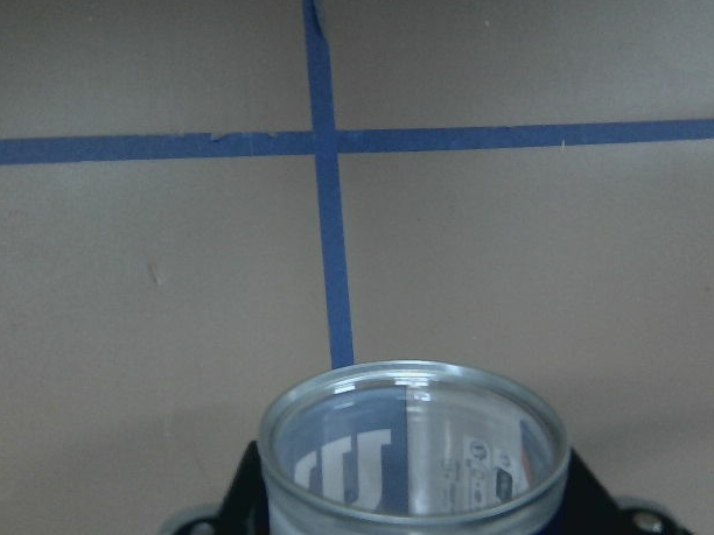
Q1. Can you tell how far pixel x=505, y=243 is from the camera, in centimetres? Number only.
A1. 25.2

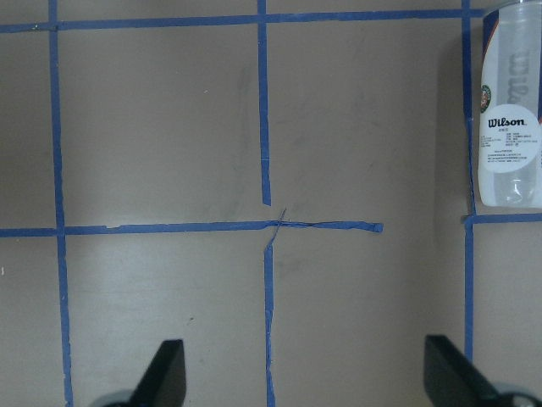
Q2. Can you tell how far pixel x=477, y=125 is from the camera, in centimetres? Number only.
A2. 46.0

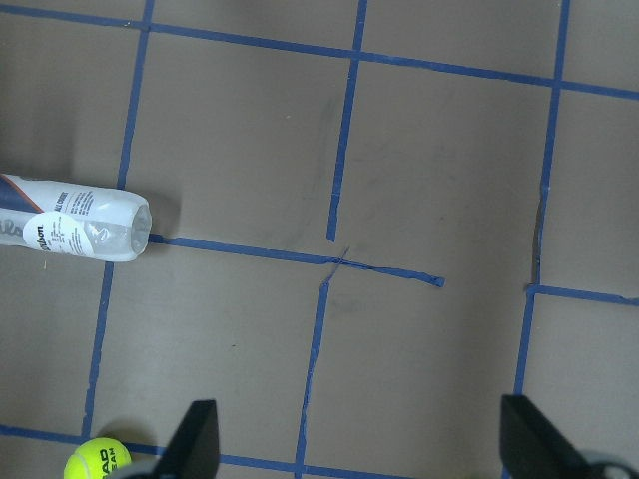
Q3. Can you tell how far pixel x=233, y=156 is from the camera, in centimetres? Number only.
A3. 53.0

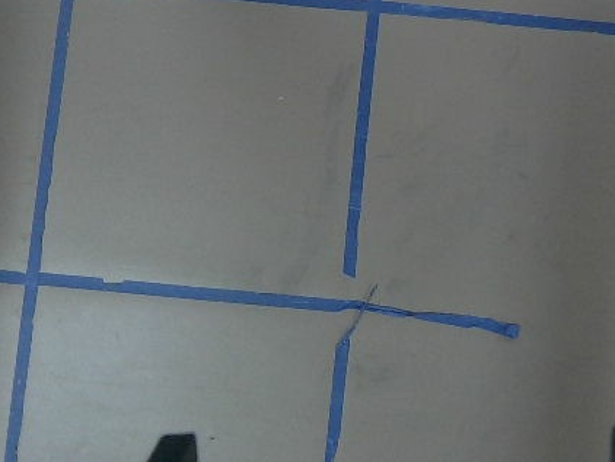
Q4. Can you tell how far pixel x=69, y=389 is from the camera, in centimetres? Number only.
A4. 53.9

